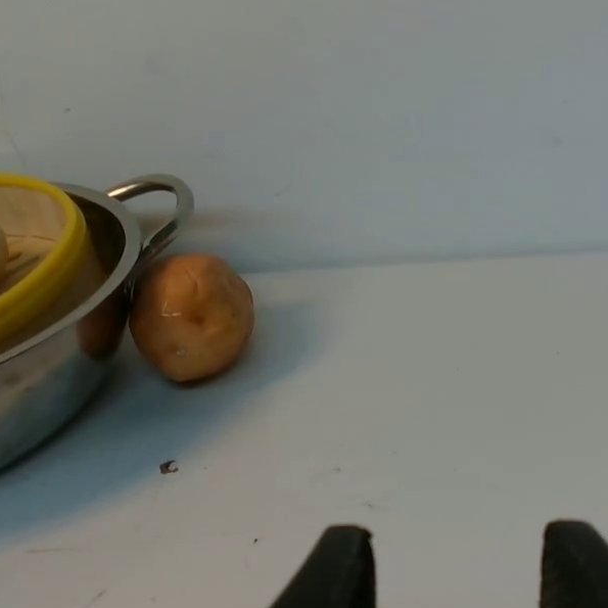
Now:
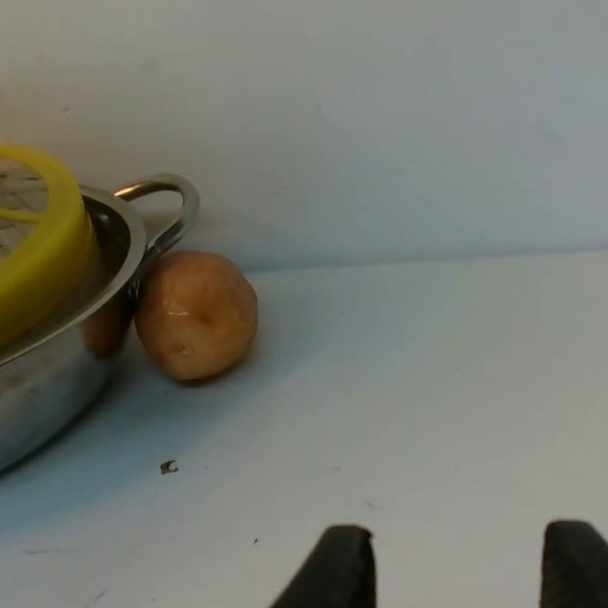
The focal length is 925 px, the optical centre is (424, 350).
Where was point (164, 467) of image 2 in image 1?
[163, 467]
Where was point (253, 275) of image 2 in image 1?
[249, 275]
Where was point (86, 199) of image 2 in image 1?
[79, 200]
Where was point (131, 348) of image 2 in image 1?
[126, 349]
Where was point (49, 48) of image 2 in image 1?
[46, 47]
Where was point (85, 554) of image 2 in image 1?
[83, 554]
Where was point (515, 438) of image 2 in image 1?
[512, 439]
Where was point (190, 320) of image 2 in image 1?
[183, 320]
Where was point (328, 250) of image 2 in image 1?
[324, 251]
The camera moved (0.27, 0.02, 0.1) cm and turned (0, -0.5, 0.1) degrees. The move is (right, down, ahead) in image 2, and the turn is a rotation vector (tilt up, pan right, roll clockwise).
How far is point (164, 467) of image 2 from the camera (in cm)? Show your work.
Same point in image 1: (163, 467)
Lens distortion: small
Without the rotation = (163, 467) rotated by (0, 0.5, -0.1) degrees = (172, 467)
Parallax in x = 172 − 164 = 8 px, too small to triangulate
Depth by eye ≈ 43.6 cm
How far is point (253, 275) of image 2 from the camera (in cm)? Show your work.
Same point in image 1: (249, 275)
Lens distortion: small
Without the rotation = (249, 275) rotated by (0, 0.5, -0.1) degrees = (257, 275)
Parallax in x = 257 − 253 = 4 px, too small to triangulate
Depth by eye ≈ 61.4 cm
